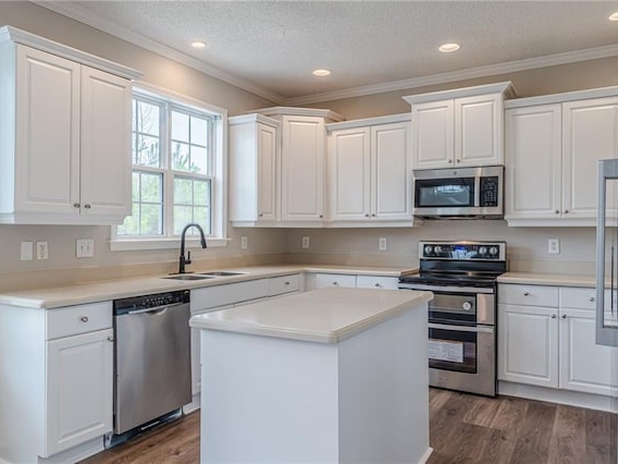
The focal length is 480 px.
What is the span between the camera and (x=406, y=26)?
10.9ft

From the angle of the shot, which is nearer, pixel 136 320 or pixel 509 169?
pixel 136 320

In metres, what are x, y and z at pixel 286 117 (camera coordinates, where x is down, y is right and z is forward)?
(-1.09, -0.21, 4.53)

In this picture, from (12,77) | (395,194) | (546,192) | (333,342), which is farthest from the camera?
(395,194)

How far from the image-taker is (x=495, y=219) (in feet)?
13.3

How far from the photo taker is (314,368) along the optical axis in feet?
5.28

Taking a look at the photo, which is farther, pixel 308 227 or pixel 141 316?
pixel 308 227

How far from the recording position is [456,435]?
2867mm

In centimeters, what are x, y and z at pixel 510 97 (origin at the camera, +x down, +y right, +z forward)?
(-111, 167, 395)

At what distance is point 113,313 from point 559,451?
2.58 meters

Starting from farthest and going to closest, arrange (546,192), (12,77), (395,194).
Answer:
(395,194)
(546,192)
(12,77)

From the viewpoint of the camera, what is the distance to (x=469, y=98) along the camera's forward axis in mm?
3848

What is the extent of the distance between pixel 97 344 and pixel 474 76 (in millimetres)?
3714

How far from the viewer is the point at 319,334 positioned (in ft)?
5.10

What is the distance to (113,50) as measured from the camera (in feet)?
10.9

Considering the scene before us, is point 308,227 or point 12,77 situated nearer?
point 12,77

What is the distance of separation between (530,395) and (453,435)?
3.26 ft

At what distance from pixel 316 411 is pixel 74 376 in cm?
147

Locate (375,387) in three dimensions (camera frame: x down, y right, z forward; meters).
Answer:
(0.61, 0.26, 1.87)

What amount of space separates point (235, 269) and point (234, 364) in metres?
2.55

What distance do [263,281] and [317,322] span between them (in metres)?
2.18

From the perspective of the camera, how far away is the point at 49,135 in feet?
8.53

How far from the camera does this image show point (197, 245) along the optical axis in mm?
4004
